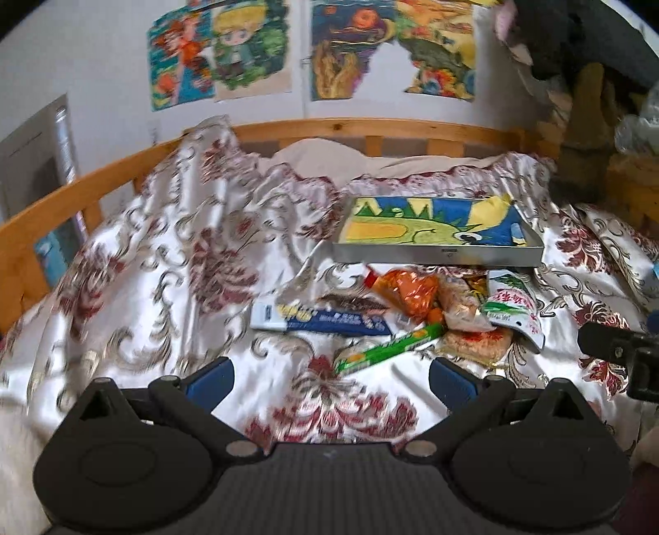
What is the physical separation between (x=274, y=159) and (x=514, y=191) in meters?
0.643

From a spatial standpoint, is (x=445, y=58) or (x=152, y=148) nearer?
(x=152, y=148)

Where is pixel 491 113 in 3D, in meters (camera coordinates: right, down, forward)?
(0.526, -0.571, 0.788)

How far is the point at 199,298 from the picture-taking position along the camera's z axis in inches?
13.09

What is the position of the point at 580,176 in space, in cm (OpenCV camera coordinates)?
(53.4, -23.6, 45.9)

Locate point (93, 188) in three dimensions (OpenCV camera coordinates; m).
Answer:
(-0.443, -0.181, 0.415)

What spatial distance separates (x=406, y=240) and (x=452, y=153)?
498 mm

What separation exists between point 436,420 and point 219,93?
1.026 m

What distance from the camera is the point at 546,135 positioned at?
2.263 ft

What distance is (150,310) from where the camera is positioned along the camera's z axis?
29.8 cm

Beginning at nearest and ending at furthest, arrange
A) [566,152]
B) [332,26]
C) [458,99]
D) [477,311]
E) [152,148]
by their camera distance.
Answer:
[477,311] < [566,152] < [152,148] < [332,26] < [458,99]

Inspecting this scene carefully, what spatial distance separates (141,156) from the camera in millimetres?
560

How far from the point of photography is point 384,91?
79.0cm

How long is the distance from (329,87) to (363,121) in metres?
0.159

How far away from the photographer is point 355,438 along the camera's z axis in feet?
0.788

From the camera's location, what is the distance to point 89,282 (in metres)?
0.292

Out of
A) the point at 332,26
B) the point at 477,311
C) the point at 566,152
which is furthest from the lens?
the point at 332,26

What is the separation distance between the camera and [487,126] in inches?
32.15

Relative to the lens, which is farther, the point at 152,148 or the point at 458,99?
the point at 458,99

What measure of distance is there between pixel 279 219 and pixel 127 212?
0.280 meters

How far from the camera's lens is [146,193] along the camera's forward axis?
0.492 meters

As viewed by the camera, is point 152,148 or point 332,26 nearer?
point 152,148

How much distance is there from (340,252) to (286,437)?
30.9cm
